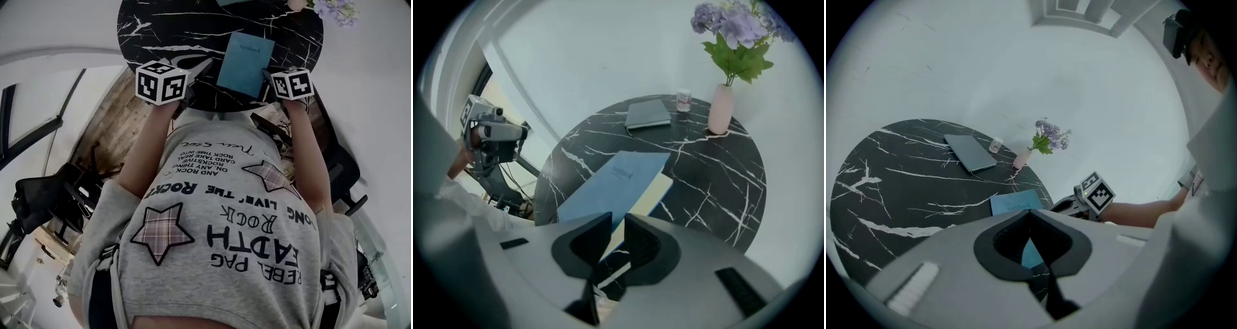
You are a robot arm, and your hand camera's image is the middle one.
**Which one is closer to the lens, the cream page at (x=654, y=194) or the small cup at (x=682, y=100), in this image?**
The cream page

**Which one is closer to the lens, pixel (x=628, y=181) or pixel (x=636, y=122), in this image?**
Pixel (x=628, y=181)

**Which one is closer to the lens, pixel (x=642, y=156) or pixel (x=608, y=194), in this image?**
Pixel (x=608, y=194)

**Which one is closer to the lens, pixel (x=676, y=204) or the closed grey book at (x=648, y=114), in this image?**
Pixel (x=676, y=204)

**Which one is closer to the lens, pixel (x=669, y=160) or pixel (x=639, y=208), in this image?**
Pixel (x=639, y=208)

